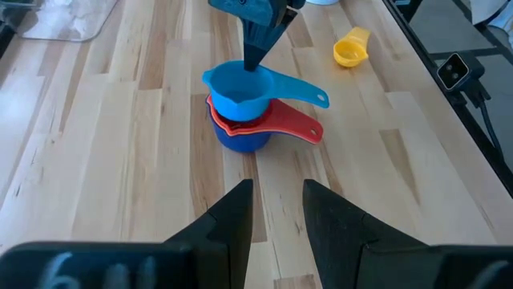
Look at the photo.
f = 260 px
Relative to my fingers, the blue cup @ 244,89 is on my left.
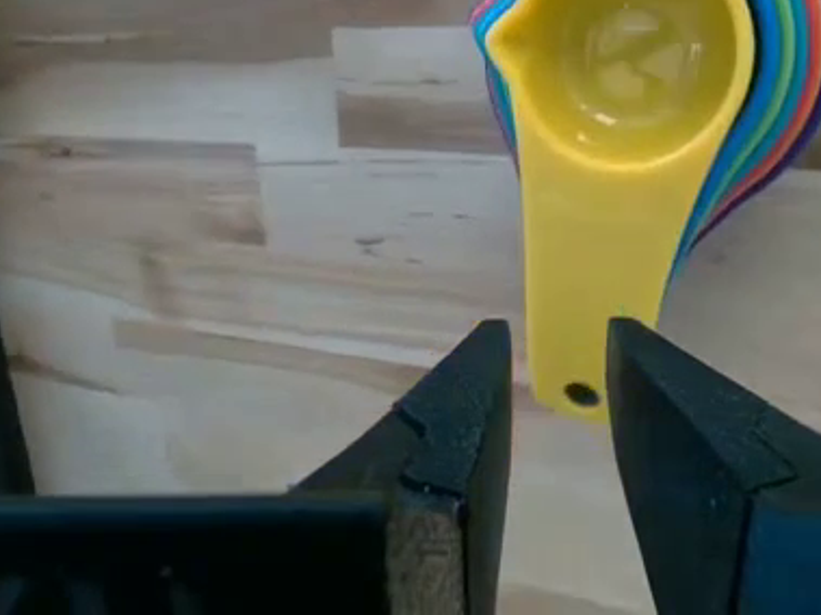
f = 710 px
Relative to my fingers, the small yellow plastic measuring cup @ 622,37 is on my right.
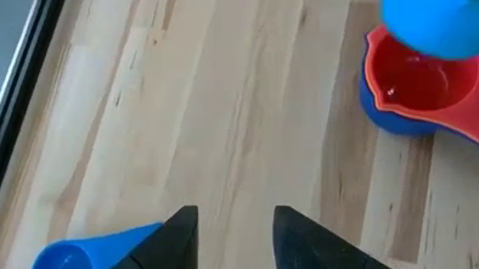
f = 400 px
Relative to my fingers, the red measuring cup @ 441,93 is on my right.
